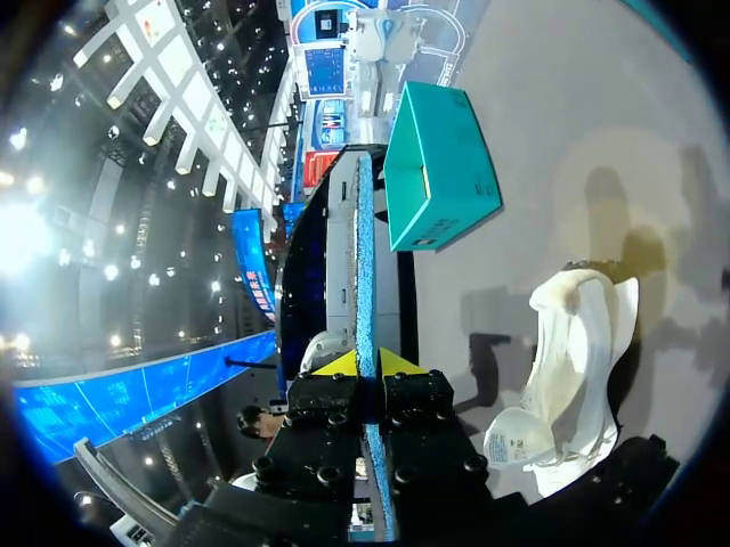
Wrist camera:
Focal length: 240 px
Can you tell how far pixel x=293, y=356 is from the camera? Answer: The depth is 263.1 centimeters.
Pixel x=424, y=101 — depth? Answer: The camera is 39.4 centimeters from pixel x=424, y=101.
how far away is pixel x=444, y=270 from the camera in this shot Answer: That's 66.2 centimeters.
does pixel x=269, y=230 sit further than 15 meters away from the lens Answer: No.
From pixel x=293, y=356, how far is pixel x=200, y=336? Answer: Just about 405.5 centimeters.
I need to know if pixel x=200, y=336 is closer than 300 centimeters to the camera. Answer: No.
